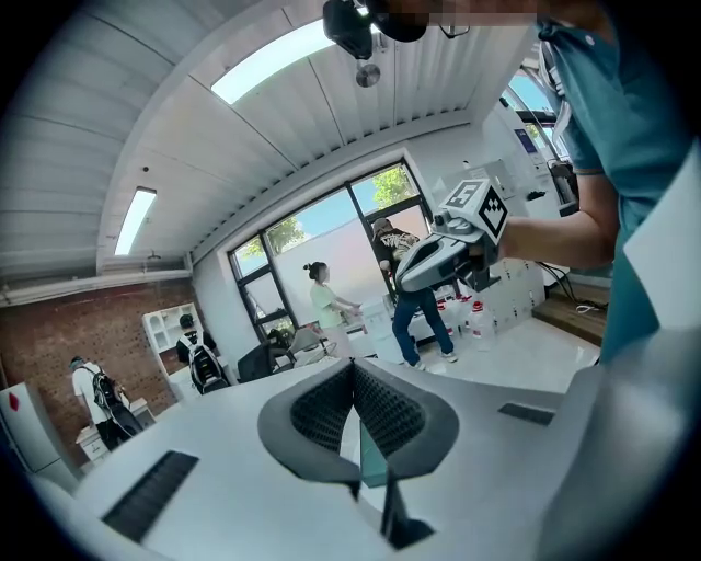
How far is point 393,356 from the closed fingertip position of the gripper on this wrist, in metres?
2.320

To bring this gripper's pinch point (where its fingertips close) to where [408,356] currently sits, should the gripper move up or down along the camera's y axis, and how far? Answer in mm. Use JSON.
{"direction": "down", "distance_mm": 946}

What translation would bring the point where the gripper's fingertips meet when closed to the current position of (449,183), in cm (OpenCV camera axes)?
(119.0, -116.4, 155.5)

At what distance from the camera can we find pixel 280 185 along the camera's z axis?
2418mm

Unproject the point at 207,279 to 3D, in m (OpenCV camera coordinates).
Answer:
(-3.188, 0.097, 3.037)

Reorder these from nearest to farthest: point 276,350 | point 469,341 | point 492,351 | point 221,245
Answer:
point 492,351
point 469,341
point 276,350
point 221,245

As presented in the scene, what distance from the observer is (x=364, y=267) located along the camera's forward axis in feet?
9.099

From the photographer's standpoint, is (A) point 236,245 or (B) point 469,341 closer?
(B) point 469,341

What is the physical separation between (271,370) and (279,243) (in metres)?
2.271

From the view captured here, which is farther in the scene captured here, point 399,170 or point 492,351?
point 399,170

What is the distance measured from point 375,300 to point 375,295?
18.77 inches

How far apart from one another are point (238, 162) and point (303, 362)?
2856 millimetres

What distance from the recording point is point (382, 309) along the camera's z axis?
6.849 ft

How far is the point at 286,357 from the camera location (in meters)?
2.677

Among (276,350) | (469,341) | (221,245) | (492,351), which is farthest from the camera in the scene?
(221,245)

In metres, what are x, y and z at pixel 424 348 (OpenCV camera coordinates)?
(1.093, 1.080, 2.196)

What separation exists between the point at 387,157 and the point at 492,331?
113.81 inches

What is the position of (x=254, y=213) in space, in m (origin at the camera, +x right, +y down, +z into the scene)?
(-1.671, -1.099, 2.571)

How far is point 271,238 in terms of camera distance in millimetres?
3058

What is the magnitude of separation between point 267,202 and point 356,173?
156.0 cm

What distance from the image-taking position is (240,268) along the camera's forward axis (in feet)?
10.741

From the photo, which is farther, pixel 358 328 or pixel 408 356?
pixel 358 328

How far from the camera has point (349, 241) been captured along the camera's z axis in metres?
2.781

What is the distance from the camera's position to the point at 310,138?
5.916 ft

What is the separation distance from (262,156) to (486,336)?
11.783ft

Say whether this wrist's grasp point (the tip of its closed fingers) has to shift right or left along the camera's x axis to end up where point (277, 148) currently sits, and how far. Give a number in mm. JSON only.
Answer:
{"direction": "left", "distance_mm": 943}

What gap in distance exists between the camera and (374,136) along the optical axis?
2098mm
